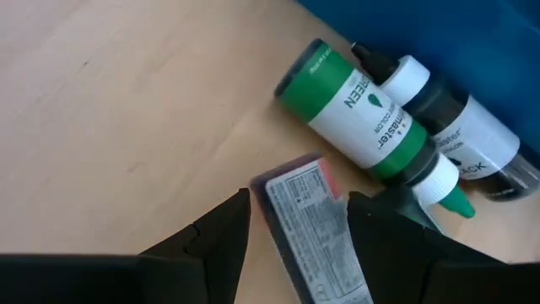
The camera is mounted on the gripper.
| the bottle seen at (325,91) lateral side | right |
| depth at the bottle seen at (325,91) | 121 millimeters |
